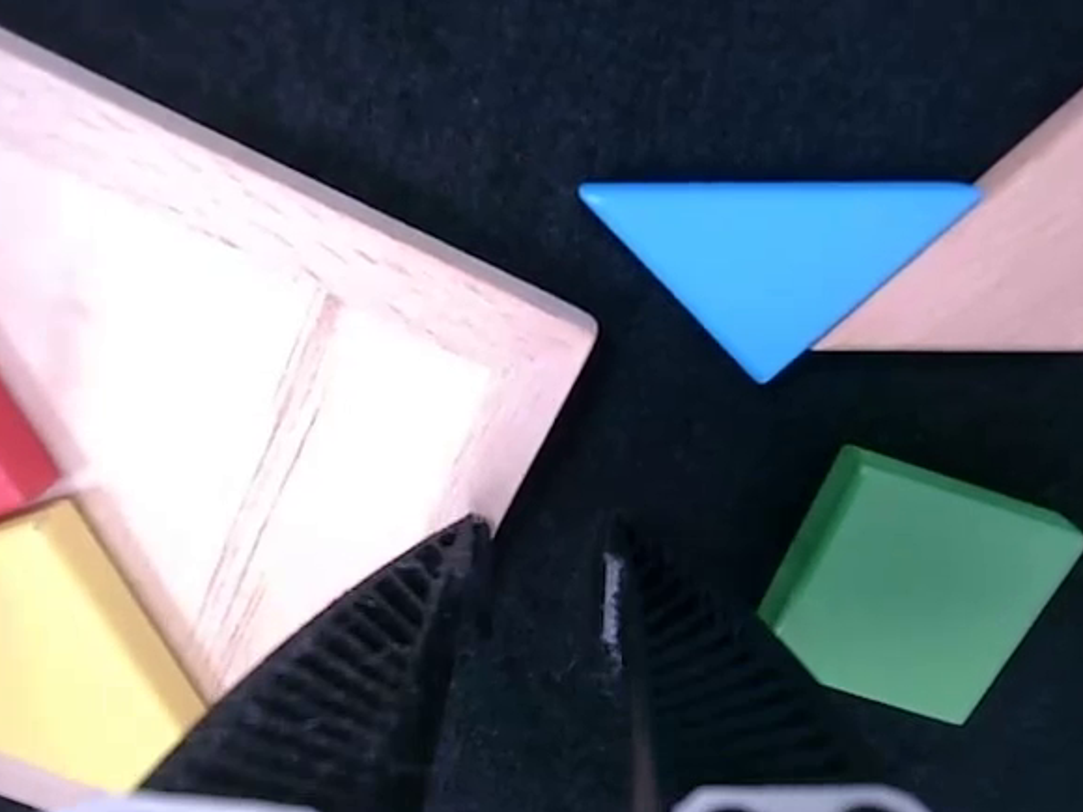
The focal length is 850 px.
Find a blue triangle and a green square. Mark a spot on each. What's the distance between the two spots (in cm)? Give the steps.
Blue triangle: pixel (768, 262), depth ~ 10.6 cm
Green square: pixel (917, 574), depth ~ 12.0 cm
Difference across the image ~ 4.8 cm
Depth difference = 12.0 - 10.6 = 1.4 cm
Distance = sqrt(difference across the image**2 + depth difference**2) = sqrt(4.8**2 + 1.4**2) = 5.0 cm
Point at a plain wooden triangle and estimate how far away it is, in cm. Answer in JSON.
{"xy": [1016, 279], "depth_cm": 10.5}
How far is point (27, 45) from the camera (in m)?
0.105
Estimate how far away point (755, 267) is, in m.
0.106
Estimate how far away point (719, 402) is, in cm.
12.1
